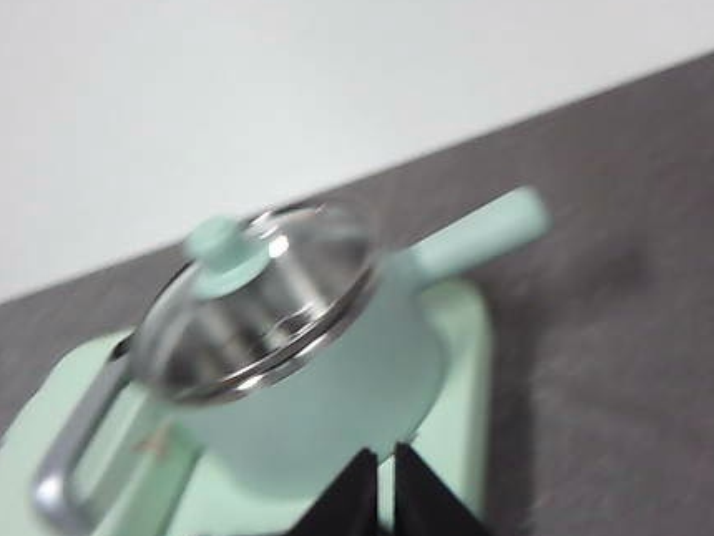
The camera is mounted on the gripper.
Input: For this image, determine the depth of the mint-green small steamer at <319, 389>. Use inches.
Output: Close to 14.1 inches.
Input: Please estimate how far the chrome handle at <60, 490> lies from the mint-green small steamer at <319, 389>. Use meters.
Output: Approximately 0.155 meters.
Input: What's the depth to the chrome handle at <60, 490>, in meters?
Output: Close to 0.398 meters.
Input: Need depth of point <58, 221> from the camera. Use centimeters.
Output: Roughly 97.0 centimeters from the viewpoint.
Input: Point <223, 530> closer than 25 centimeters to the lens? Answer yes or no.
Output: No.
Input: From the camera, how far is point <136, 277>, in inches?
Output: It's roughly 35.7 inches from the lens.
